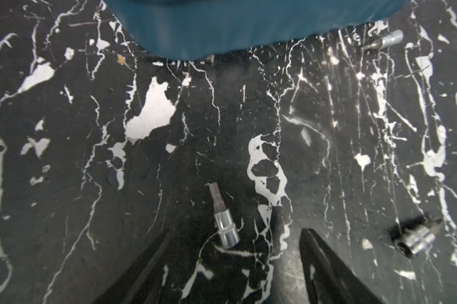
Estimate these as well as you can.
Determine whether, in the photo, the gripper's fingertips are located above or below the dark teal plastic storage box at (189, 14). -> below
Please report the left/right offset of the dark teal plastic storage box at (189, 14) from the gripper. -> 23 millimeters to the left
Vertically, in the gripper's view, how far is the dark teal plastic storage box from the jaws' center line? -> 95 millimeters up
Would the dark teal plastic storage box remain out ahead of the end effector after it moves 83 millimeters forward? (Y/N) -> N
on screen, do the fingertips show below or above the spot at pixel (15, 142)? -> below
